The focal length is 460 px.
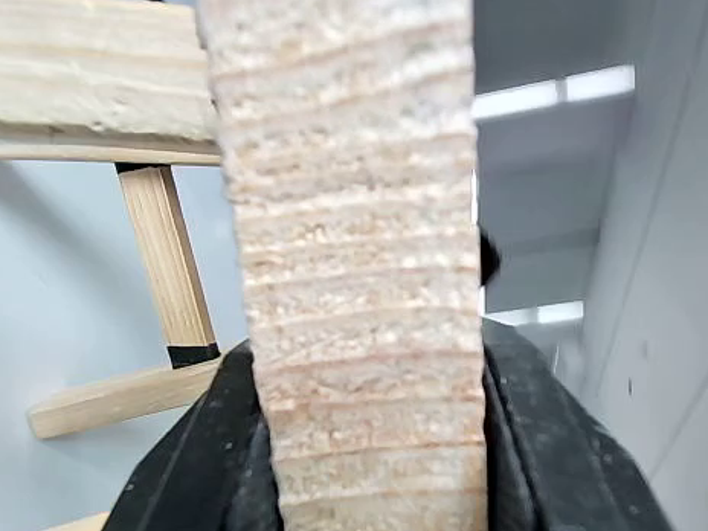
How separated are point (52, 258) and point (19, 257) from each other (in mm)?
26

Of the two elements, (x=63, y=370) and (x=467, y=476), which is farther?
(x=63, y=370)

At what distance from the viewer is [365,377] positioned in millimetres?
60

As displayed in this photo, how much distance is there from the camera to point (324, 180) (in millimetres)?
60

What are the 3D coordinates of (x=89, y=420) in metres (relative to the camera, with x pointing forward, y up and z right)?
(0.283, -0.095, -0.162)

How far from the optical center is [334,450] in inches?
2.38

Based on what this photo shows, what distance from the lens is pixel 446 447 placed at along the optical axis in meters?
0.059

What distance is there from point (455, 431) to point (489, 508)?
0.47 inches

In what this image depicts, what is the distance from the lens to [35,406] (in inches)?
11.17

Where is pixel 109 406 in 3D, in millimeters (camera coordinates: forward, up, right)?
(279, -85, -148)

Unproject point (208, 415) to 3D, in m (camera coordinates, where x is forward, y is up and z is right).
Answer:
(0.062, -0.020, -0.020)

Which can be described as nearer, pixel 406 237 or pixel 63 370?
pixel 406 237

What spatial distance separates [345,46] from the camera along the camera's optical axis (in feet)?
0.193

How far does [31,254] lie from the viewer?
305 mm

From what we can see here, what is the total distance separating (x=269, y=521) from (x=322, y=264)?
0.034 meters

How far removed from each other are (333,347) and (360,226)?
0.053ft

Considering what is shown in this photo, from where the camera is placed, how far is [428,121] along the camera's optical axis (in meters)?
0.059

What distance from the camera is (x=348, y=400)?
0.197ft

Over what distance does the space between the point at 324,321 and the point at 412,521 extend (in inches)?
1.17

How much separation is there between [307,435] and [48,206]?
34.0 centimetres
